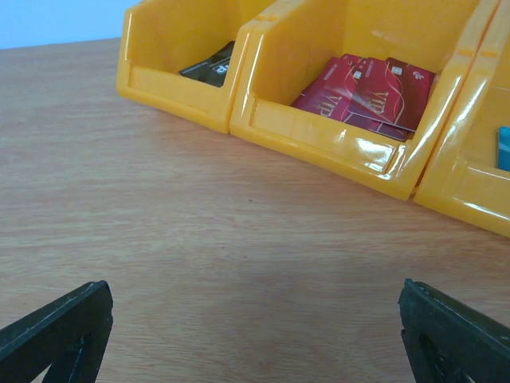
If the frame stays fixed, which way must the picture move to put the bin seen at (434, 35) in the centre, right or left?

Left.

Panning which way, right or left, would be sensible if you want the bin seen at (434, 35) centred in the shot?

Right.

